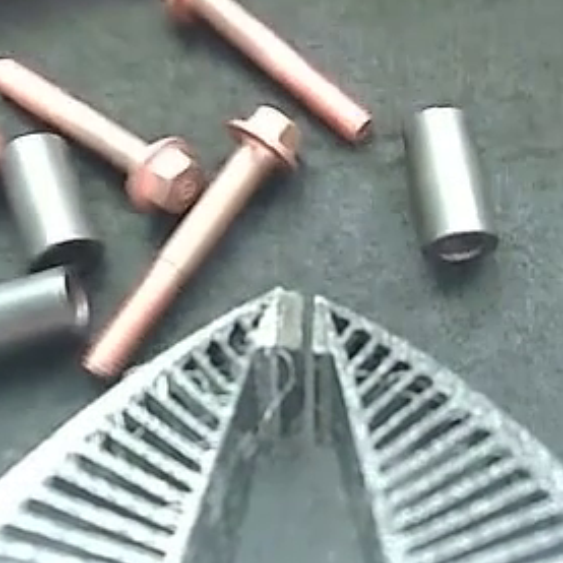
Of the two upright gridlines in a rule-of-thirds overlay, which one, left or right, is closer to the grey sleeves at pixel (446, 183)?
[a] left [b] right
b
In the camera image, the grey sleeves at pixel (446, 183) is absent from which side of the copper bolts at pixel (275, 57): right or left?
[a] left [b] right
a
